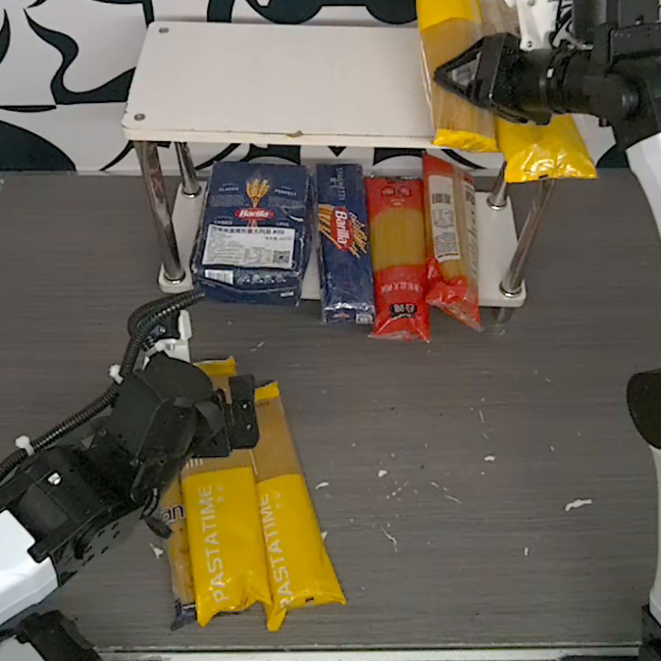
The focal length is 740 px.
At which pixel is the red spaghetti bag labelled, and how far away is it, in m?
(449, 202), 1.052 m
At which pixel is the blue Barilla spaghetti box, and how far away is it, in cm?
(341, 197), 106.6 cm
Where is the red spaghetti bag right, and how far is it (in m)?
(398, 253), 1.016 m
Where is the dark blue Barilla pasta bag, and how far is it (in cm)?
(251, 217), 99.7 cm
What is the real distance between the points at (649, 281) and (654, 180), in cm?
59.9
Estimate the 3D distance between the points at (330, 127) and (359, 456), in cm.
41.0
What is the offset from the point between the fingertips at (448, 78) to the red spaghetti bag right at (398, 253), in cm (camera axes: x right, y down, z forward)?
-2.4, 18.6, 23.0
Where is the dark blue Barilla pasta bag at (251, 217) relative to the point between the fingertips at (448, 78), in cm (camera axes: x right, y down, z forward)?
-22.4, 13.7, 21.0
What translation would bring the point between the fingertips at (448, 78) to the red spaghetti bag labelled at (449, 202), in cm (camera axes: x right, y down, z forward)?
5.2, 11.4, 26.6
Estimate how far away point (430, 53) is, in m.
0.78
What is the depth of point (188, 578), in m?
0.80
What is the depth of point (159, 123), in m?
0.80
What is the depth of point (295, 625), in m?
0.80
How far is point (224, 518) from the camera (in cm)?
83.3
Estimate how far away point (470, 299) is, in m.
0.94
